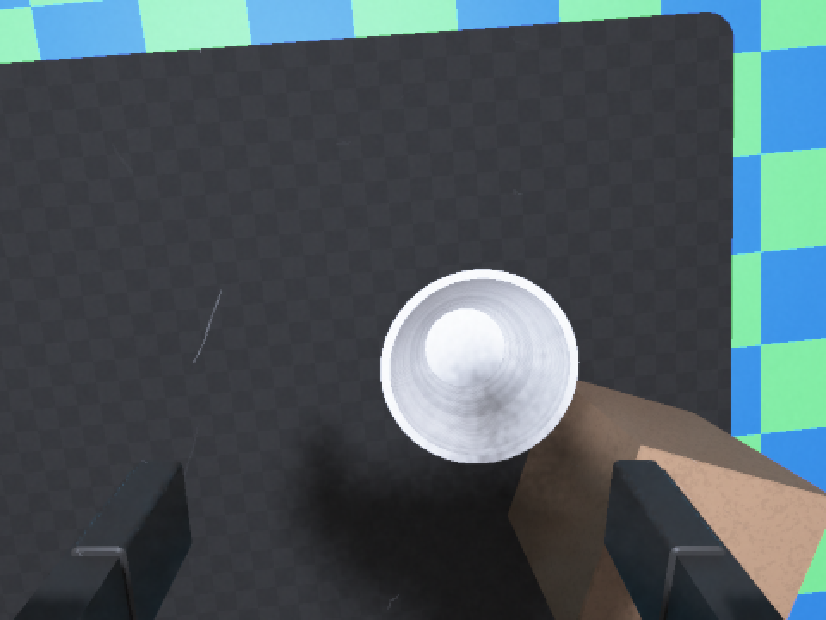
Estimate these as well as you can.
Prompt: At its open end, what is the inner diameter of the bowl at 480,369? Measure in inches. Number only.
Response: 3

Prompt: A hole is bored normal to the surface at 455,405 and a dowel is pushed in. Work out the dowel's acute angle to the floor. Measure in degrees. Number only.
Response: 25

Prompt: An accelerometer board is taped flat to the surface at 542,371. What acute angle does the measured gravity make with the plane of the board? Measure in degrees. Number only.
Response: 25

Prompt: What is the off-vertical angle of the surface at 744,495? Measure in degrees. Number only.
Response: 90

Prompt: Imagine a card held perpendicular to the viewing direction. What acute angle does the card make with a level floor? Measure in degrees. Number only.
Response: 10

